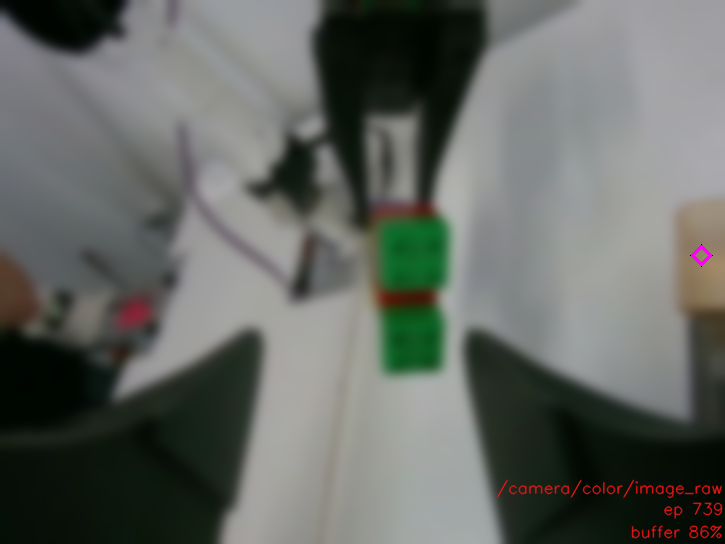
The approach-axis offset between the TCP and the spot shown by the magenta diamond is 151 mm.
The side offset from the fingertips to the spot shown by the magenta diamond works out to 259 mm right.
